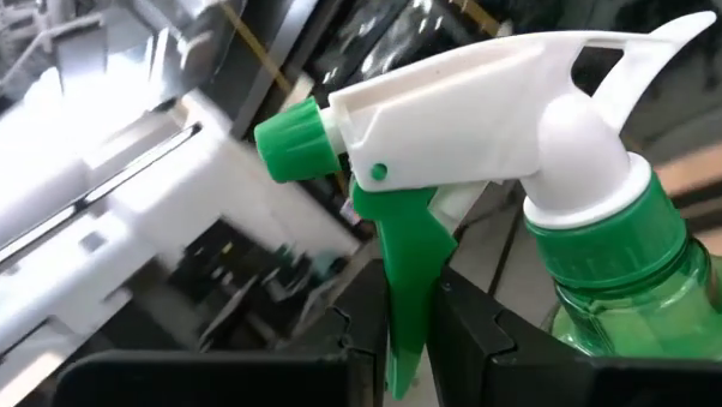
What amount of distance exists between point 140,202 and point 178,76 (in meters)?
1.272

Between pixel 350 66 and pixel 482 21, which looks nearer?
pixel 482 21

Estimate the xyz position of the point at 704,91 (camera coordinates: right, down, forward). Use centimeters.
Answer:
(182.4, -59.3, 201.7)

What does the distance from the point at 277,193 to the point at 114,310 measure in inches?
78.79

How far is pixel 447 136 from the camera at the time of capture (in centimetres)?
8.6

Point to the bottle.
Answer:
[615,289]

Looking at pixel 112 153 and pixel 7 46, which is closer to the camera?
pixel 7 46

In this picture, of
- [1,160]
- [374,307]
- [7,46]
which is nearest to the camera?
[374,307]

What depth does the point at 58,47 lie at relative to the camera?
281.2 cm

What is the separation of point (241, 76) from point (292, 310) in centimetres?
258.3

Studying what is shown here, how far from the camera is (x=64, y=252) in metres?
3.359

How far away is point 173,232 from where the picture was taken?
3854mm

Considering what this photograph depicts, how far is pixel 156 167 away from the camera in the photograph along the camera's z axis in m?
4.002

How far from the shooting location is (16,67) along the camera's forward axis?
2.694 meters

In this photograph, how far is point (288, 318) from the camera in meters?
4.167

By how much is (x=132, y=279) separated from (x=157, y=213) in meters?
0.695

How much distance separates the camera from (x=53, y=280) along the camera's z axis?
128.27 inches

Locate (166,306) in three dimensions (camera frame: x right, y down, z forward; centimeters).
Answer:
(-167.3, 88.5, 333.0)
